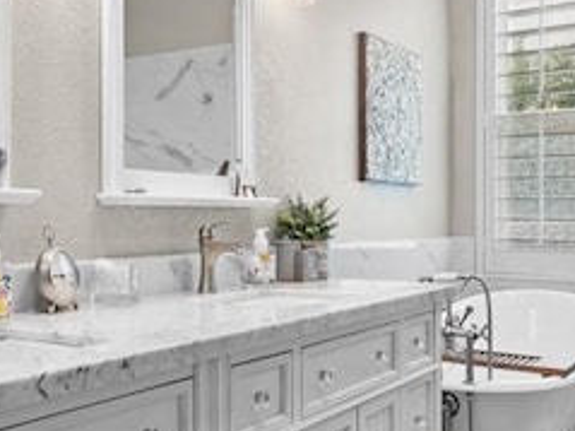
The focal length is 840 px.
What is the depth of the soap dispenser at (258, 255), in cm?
257.8
